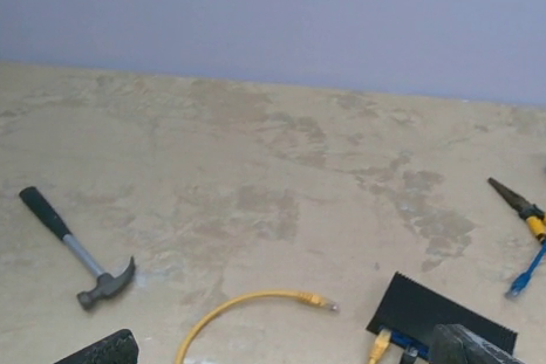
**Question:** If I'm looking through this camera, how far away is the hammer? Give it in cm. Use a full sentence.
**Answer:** The z-distance from the camera to the hammer is 47.1 cm.

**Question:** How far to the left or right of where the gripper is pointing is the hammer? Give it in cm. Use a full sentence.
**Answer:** The left/right gap between the gripper fingers and the hammer measures 18.8 cm left.

